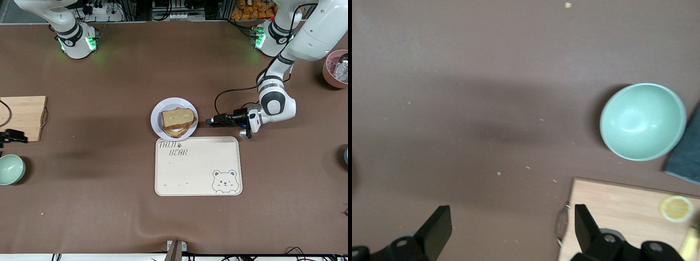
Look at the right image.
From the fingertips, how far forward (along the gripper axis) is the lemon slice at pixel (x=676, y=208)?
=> ~9.4 inches
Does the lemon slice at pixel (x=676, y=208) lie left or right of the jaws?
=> right
